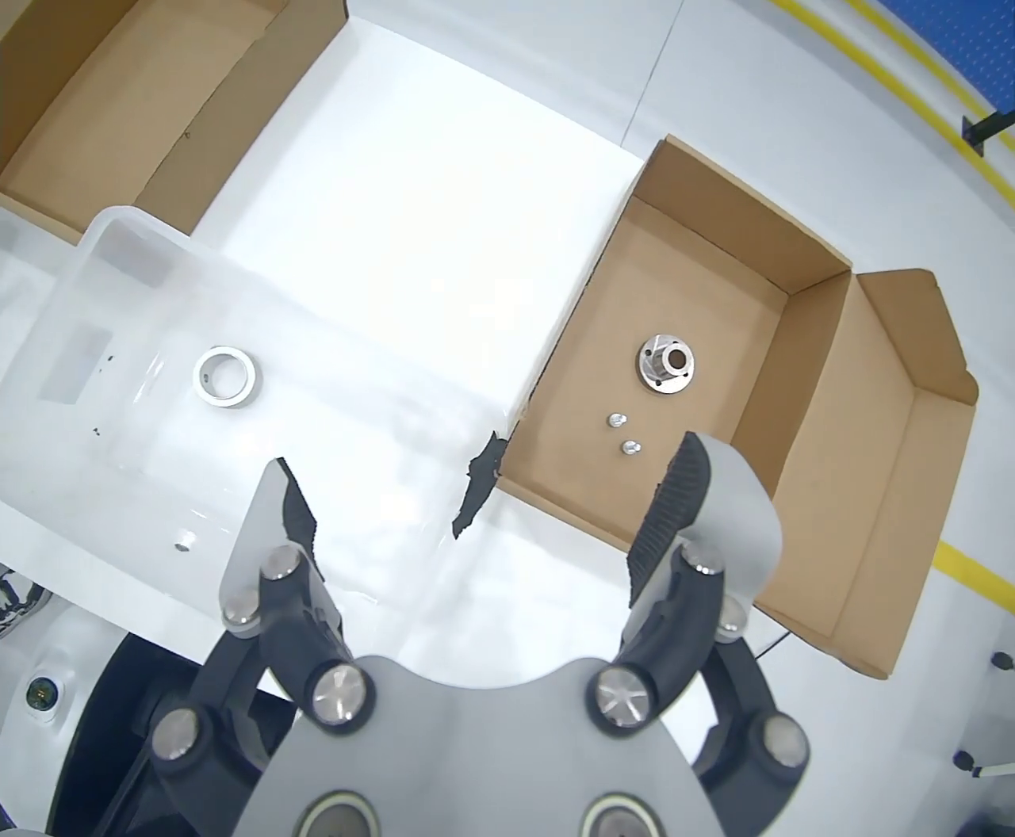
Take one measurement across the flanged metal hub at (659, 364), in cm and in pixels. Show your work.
Real size ≈ 5.3 cm
Edge pixels: (637, 364), (694, 364)
Size in the image = 694 − 637 = 57 px
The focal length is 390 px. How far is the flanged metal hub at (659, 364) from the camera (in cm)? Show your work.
Depth = focal length × real size / size in the image = 390 × 5.3 / 57 = 36.3 cm
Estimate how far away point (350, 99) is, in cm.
35.1
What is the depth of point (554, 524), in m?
0.349
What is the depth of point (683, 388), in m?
0.365
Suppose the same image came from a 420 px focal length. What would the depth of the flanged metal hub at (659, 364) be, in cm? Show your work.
Depth = focal length × real size / size in the image = 420 × 5.3 / 57 = 39.1 cm
